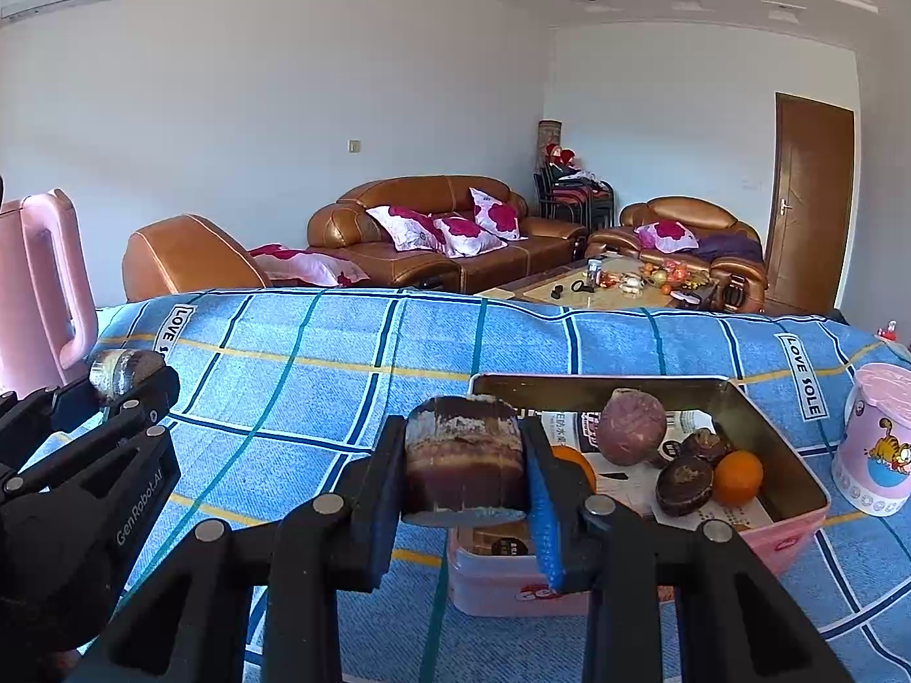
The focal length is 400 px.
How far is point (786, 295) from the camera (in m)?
3.05
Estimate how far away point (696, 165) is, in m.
3.29
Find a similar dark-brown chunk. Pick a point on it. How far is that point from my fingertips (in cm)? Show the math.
Where the fingertips would meet: at (462, 433), depth ≈ 12.9 cm
Similar dark-brown chunk: at (463, 456), depth ≈ 9.2 cm
Ahead = object depth - fingertip depth = 9.2 - 12.9 = -3.7 cm
Right of the fingertips ≈ 0.0 cm
Down from the fingertips ≈ -0.5 cm
Total distance = √(ahead² + right² + down²) = √((-3.7)² + 0.0² + (-0.5)²) = 3.7 cm
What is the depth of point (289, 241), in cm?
237.8
